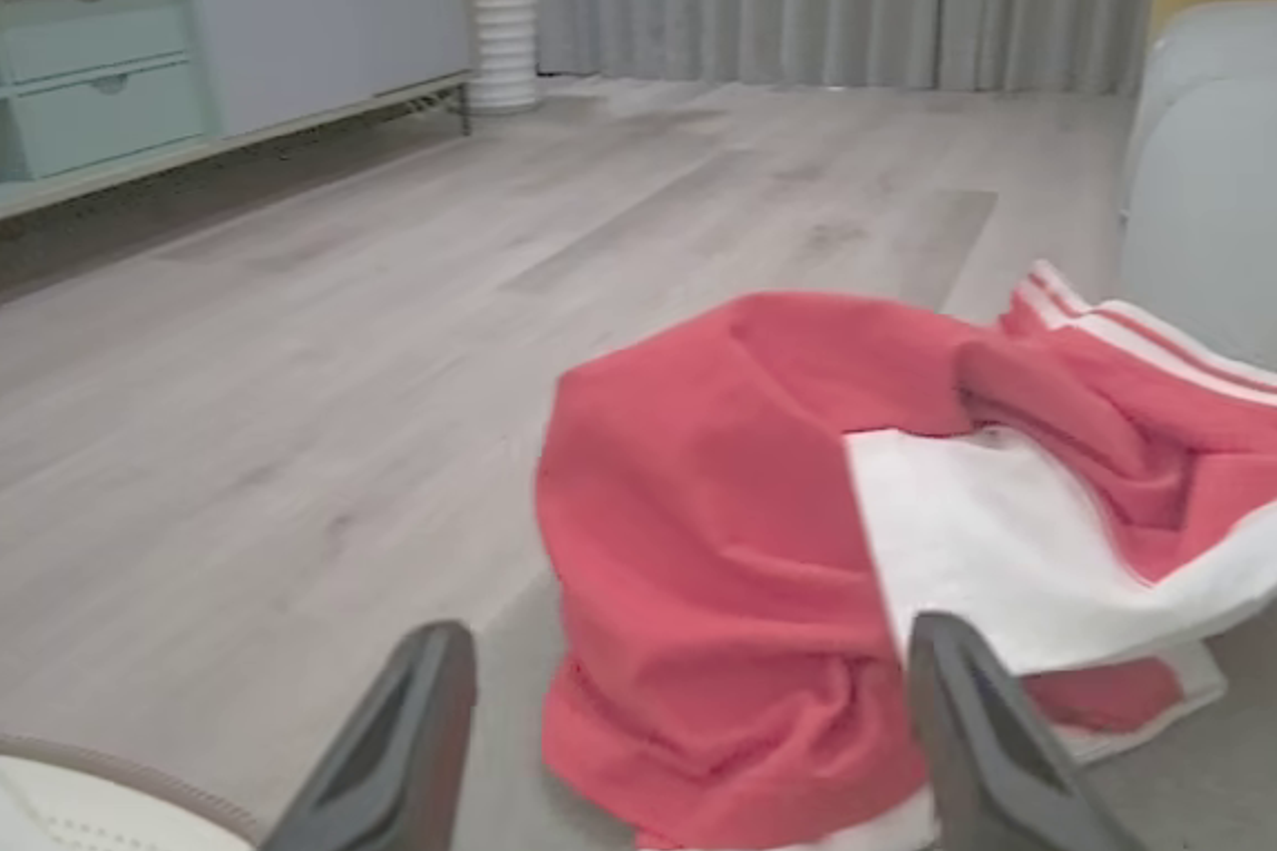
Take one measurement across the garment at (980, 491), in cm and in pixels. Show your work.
Actual size ≈ 22.9 cm
Endpoints: (546, 710), (1239, 361)
Size in the image = sqrt((1239 - 546)^2 + (710 - 361)^2) = 776 px
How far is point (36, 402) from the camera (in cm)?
148.3
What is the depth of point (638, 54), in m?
3.826
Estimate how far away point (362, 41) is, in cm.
252.2
